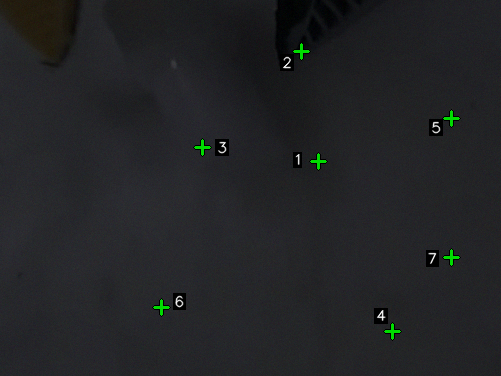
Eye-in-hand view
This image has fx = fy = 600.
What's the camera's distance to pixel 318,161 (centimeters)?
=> 13 centimetres
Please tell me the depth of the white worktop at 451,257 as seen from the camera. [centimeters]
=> 12 centimetres
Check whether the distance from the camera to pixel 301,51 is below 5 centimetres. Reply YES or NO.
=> NO
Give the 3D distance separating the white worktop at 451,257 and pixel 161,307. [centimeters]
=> 6 centimetres
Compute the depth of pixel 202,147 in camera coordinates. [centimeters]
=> 14 centimetres
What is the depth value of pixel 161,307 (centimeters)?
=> 14 centimetres
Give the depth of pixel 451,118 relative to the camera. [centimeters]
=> 12 centimetres
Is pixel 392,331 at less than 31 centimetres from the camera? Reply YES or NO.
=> YES
